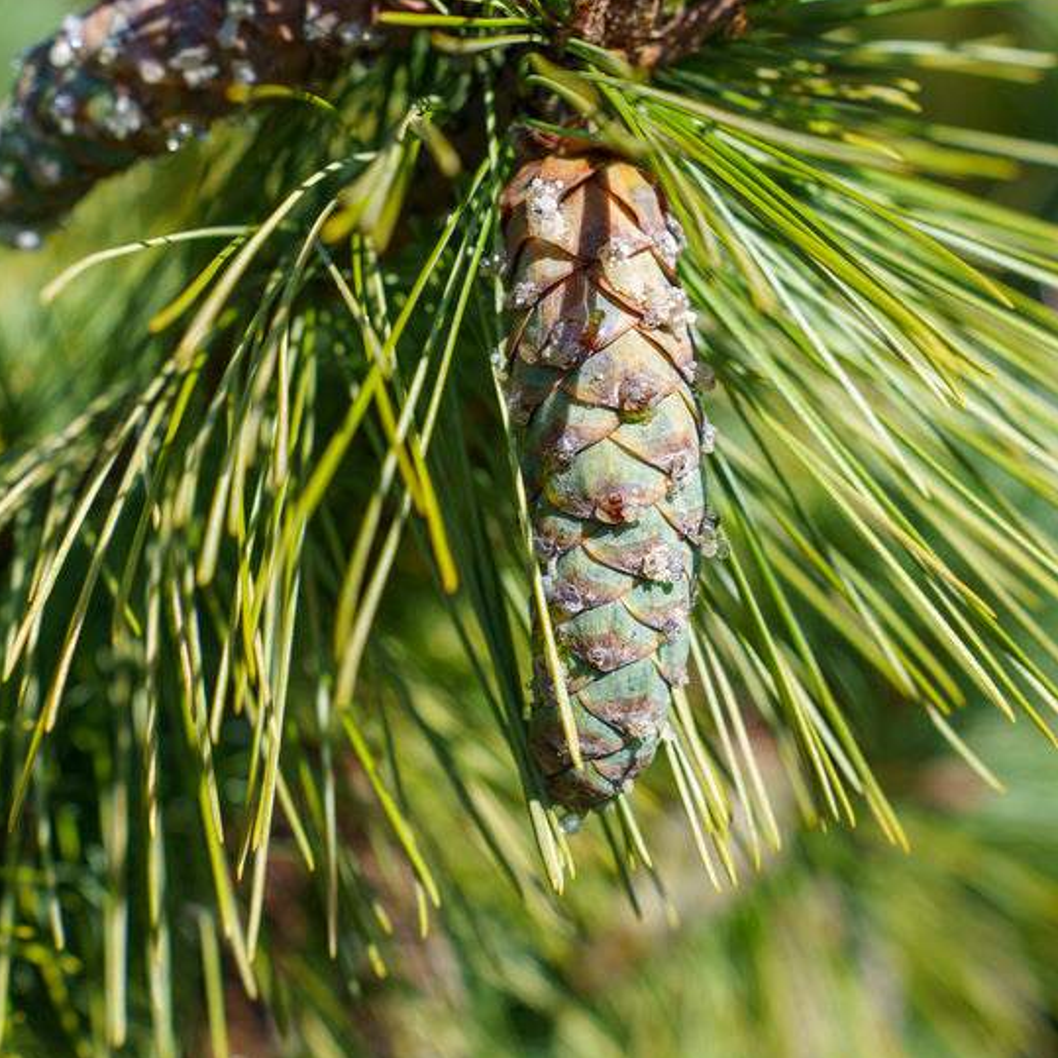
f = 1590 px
Would the green pine cone at 601,456 make it through a 4 cm-wide passage?
Yep.
What distance separates the green pine cone at 601,456 from the camera? (in cm)
Roughly 25.8 cm.
longest dimension the green pine cone at 601,456
(in cm)
Roughly 10.5 cm.
